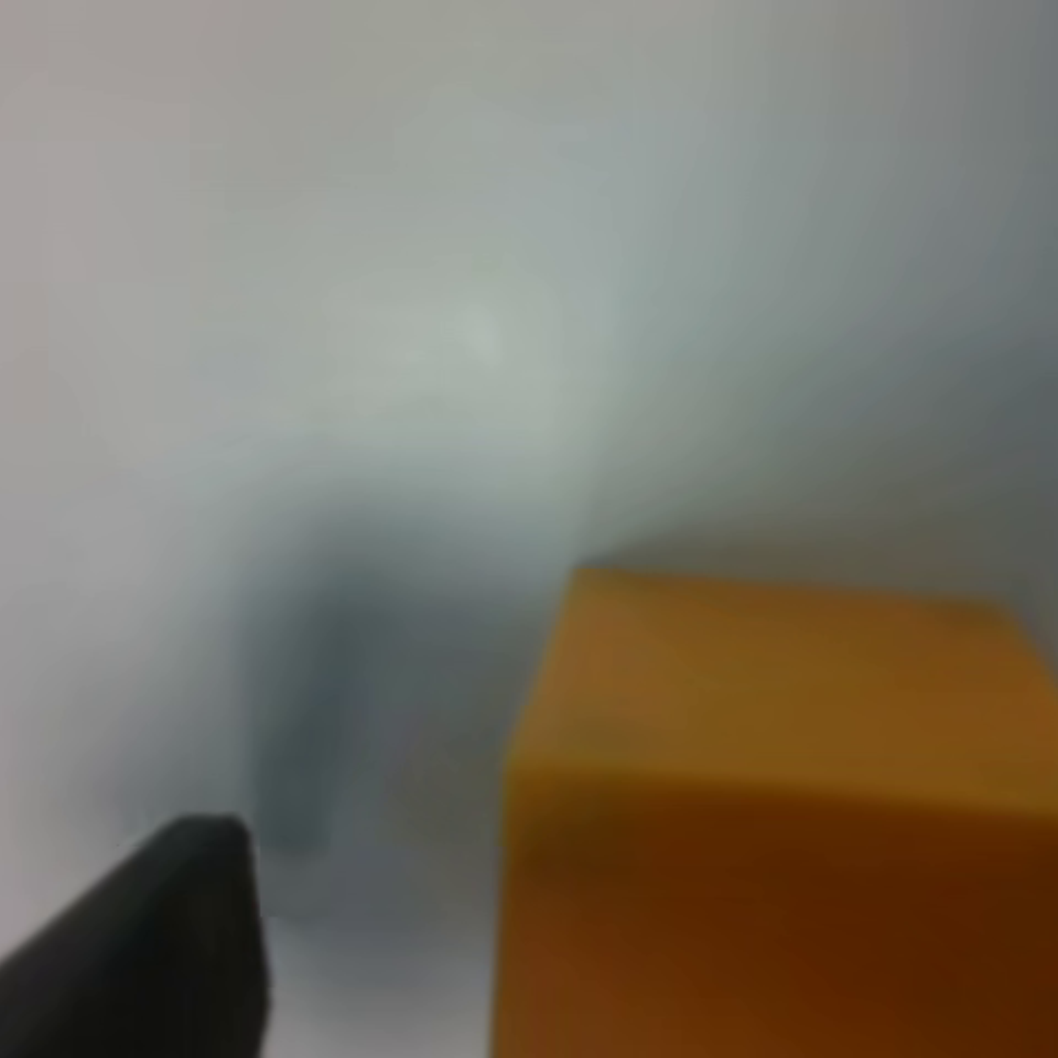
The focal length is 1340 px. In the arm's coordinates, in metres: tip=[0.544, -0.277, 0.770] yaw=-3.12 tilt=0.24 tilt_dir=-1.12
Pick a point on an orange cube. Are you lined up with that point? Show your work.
Orange cube: at (810, 796)
Spot straight below the gripper: (645, 865)
Offset right in the picture: about 0.012 m
Offset up in the picture: about 0.018 m
Picture right, in the arm's axes = (cos(yaw), sin(yaw)) = (cos(-3.12), sin(-3.12)) = (-1.000, -0.022)
Picture up, in the arm's axes = (-sin(yaw), cos(yaw)) = (0.022, -1.000)
Move = offset right * picture right + offset up * picture up = 0.012 * (-1.000, -0.022) + 0.018 * (0.022, -1.000) = (-0.012, -0.018) m
Target = tip + move = (0.544, -0.277) + (-0.012, -0.018) = (0.532, -0.295) m
Length of the move = sqrt((-0.012)^2 + (-0.018)^2) = 0.022 m
Lined up (within 0.02 m)? 0.022 >= 0.02, so no
